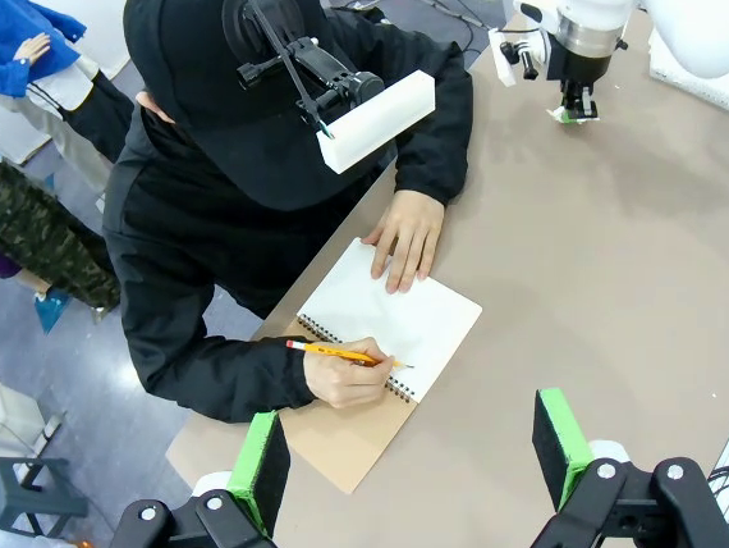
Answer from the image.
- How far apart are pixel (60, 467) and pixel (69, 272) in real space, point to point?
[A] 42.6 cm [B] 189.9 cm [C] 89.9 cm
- C
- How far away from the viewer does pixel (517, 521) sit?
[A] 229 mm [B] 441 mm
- B
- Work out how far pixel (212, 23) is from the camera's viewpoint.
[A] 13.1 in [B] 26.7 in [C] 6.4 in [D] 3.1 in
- A
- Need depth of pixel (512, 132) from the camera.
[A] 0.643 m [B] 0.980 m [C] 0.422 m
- A
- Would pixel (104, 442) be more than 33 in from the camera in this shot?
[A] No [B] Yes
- B
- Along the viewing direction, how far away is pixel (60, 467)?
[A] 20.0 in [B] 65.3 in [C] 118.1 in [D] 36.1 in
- B
